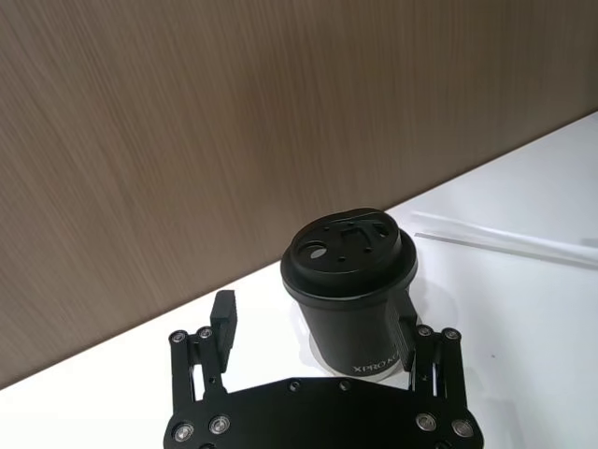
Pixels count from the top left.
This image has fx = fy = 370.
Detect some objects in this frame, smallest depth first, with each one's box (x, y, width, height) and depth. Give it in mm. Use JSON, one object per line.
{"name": "black coffee cup", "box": [281, 209, 136, 168], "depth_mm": 200}
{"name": "white plastic straw", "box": [412, 211, 186, 57], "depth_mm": 405}

